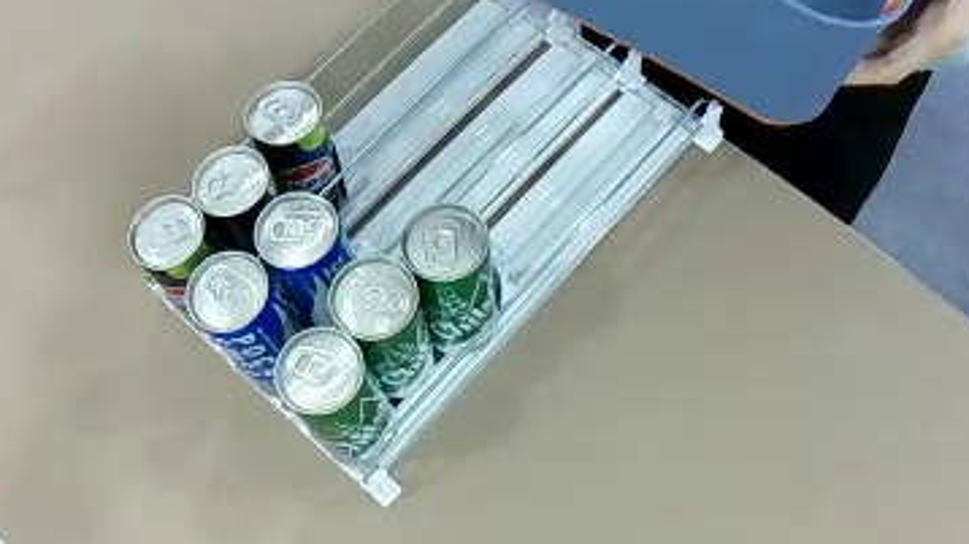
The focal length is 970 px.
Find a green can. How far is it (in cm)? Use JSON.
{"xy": [328, 388], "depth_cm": 53.7}
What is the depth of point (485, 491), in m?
0.655
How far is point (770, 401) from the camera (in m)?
0.660
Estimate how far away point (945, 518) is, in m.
0.627
